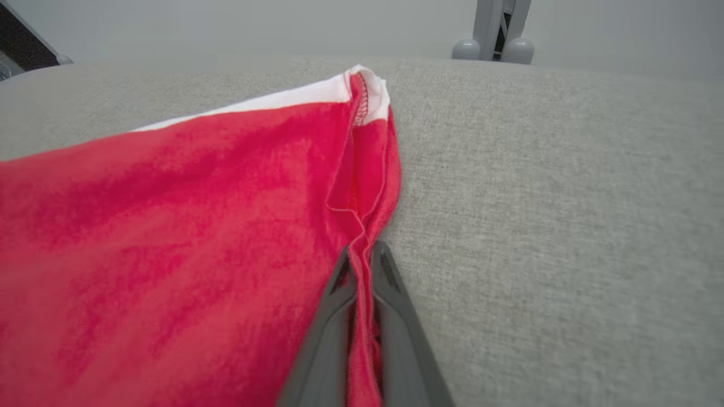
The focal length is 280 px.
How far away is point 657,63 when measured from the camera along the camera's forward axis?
29.0 centimetres

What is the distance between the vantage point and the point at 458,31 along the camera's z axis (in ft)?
1.120

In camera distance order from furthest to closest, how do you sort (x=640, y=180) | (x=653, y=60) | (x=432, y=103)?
(x=653, y=60), (x=432, y=103), (x=640, y=180)

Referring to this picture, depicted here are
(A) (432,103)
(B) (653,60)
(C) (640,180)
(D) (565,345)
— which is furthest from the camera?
(B) (653,60)

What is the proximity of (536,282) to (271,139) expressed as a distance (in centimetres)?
13.1

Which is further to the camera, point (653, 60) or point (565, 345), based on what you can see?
point (653, 60)

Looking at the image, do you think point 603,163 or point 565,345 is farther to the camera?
point 603,163

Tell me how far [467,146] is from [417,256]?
0.067 metres

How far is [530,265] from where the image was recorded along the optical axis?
104 millimetres

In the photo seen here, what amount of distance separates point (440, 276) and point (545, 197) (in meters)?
0.063

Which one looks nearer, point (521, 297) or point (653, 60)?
point (521, 297)

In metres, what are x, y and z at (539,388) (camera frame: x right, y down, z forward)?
(0.055, 0.057, 0.082)

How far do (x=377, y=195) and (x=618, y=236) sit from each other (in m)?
0.099

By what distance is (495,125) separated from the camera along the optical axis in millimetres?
149

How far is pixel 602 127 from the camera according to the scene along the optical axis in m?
0.138

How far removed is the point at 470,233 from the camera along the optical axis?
0.116 m

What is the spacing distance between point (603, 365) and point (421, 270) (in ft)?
0.208

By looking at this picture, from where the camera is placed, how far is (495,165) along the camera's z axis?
0.440ft

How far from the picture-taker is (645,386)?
77 mm

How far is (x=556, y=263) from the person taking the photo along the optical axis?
0.340 ft

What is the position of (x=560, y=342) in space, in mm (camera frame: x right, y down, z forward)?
(66, 46, 88)

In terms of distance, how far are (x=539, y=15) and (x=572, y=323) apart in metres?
0.360

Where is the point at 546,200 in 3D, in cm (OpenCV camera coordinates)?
(8.3, -0.1, 12.1)
